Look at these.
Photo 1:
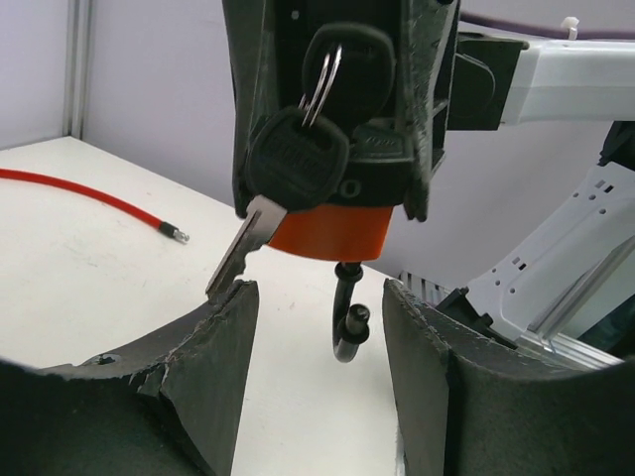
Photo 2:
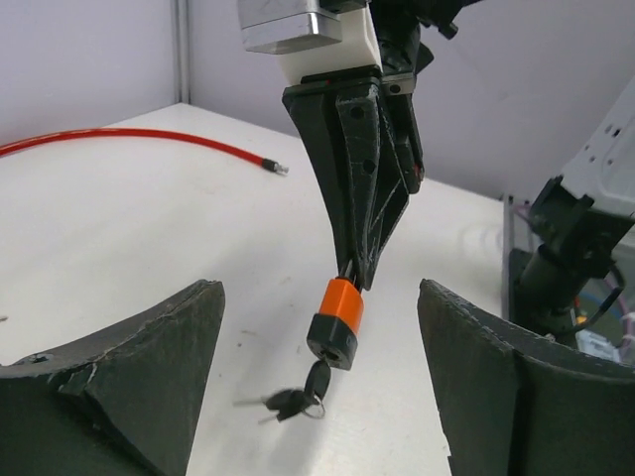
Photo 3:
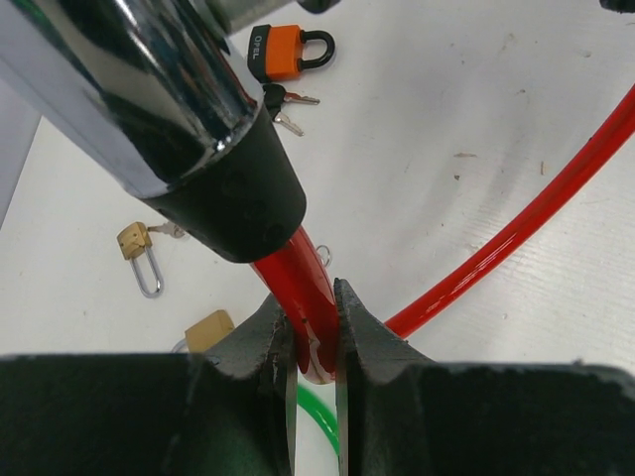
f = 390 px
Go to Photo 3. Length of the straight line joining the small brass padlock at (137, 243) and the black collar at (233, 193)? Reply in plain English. Around 33.8 cm.
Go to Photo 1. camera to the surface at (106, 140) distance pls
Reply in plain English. The depth is 78.0 cm.
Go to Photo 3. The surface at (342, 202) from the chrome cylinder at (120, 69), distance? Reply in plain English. Just about 25.8 cm.
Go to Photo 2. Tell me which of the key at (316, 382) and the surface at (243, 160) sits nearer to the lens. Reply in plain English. The nearer one is the key at (316, 382).
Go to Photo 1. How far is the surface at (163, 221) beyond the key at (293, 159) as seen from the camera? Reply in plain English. That's about 49.2 cm.
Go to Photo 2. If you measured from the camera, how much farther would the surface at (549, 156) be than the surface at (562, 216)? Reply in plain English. That's about 27.4 cm.
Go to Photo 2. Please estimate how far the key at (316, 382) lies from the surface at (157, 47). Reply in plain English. It's about 80.2 cm.
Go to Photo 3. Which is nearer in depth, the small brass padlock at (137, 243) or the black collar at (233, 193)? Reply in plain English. That's the black collar.
